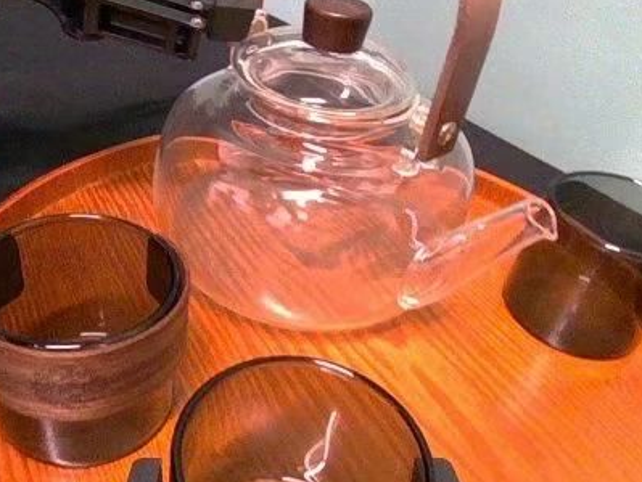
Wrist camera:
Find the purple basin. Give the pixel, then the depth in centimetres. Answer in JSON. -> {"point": null, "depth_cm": null}
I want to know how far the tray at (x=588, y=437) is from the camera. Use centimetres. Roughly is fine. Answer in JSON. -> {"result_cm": 25}
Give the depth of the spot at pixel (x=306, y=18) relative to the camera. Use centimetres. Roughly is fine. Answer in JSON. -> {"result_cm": 25}
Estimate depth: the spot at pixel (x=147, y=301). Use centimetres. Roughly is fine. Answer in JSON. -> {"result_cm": 23}
